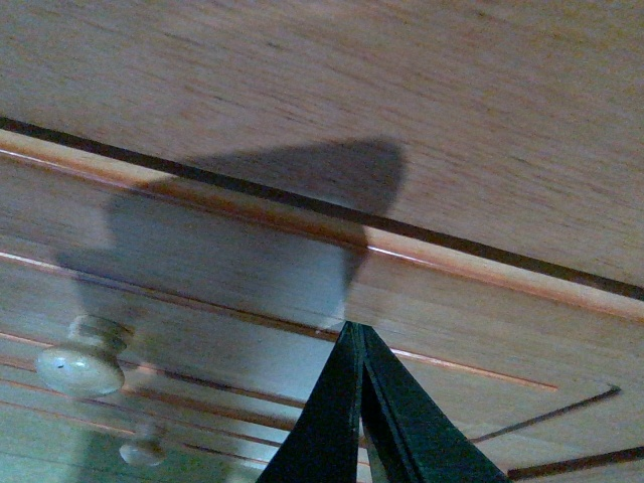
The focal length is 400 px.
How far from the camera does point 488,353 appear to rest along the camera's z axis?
0.332 feet

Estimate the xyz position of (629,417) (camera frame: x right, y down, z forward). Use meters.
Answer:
(0.095, 0.053, 0.123)

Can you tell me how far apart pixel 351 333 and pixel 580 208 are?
49 mm

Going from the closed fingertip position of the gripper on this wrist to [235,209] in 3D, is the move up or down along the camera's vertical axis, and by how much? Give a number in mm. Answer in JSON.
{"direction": "up", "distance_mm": 29}

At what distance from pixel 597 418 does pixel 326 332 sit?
9.6 centimetres

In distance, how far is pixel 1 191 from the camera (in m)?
0.075

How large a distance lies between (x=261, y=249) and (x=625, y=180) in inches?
2.44

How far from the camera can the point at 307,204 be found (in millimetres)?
72

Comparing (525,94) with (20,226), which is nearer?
(525,94)

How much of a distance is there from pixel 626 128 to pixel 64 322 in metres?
0.148

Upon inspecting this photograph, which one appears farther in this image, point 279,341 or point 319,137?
point 279,341

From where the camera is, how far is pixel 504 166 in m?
0.062

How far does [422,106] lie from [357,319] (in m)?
0.055

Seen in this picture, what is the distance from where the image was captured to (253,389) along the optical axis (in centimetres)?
15.5

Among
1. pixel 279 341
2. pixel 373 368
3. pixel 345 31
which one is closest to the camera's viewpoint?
pixel 345 31

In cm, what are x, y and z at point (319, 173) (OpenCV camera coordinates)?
(0.0, -1.2, 6.7)

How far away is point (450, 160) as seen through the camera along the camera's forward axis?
6.2 centimetres

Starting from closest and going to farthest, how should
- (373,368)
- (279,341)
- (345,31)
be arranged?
(345,31), (373,368), (279,341)

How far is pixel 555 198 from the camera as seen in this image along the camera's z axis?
0.064m

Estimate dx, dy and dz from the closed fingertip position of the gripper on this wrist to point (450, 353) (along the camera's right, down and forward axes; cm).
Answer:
(2.6, 0.6, 0.4)

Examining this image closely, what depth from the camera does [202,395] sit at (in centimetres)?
17.0

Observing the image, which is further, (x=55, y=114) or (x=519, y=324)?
(x=519, y=324)

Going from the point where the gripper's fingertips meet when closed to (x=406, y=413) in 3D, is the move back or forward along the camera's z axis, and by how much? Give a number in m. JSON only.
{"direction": "back", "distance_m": 0.032}

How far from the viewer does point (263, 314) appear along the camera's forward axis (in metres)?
0.103

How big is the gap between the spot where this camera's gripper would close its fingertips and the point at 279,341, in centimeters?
2.5

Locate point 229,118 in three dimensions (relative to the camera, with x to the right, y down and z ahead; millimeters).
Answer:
(-14, -20, 62)

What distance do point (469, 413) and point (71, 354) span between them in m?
0.130
